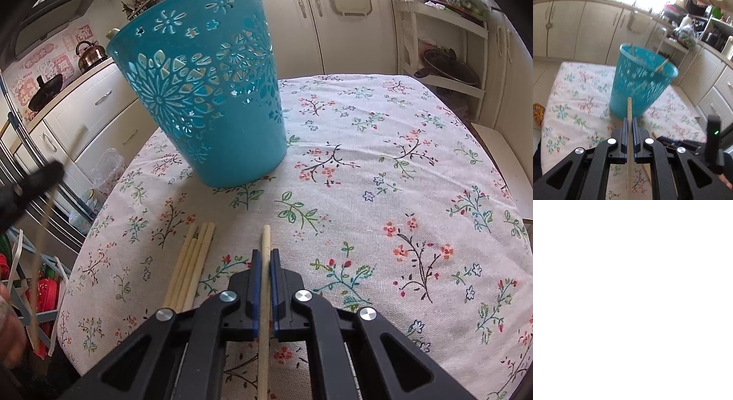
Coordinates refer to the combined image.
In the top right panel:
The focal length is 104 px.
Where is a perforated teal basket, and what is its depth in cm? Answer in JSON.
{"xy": [638, 84], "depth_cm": 18.4}
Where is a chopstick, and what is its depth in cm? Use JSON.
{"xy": [629, 109], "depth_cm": 14.1}
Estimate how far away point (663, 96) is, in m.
0.414
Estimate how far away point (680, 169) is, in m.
0.050
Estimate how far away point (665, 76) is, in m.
0.169
